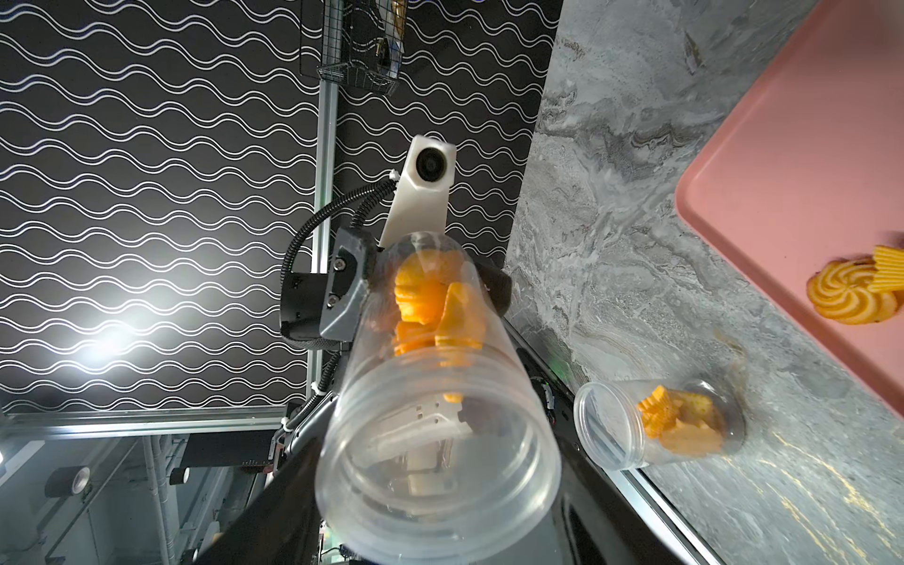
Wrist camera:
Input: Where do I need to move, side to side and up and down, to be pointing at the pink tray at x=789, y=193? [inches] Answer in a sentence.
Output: To aim the arm at the pink tray, jog it 10.9 inches right and 1.2 inches up.
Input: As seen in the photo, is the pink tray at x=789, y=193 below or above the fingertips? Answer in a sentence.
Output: The pink tray at x=789, y=193 appears above the fingertips in the photo.
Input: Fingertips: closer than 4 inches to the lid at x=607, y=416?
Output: No
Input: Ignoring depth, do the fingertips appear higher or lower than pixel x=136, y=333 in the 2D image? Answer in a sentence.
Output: The fingertips are lower in the 2D image.
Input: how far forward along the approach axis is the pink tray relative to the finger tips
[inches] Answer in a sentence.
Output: The along-axis distance from the fingertips to the pink tray works out to 7.5 inches.
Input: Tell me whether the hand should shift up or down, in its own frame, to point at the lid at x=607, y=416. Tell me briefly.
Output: The gripper should go down.
